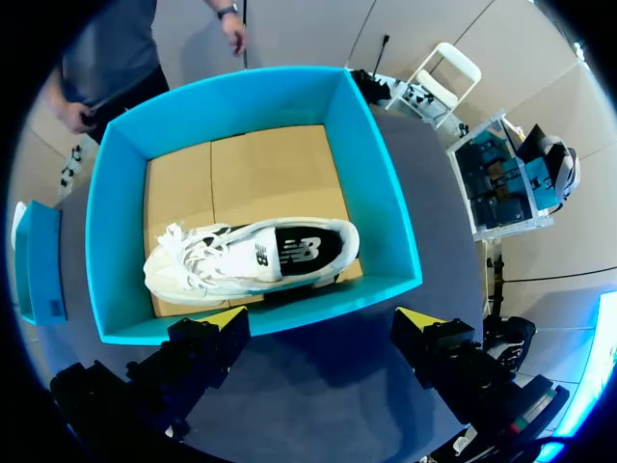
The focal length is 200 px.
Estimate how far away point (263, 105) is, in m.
0.256
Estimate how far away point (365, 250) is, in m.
0.288
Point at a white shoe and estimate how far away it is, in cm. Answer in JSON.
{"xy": [206, 265], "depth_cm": 18.9}
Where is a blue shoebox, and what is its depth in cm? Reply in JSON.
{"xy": [229, 105], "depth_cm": 23.1}
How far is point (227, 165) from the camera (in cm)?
29.5
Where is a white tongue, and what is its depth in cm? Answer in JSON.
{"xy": [252, 258], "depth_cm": 19.0}
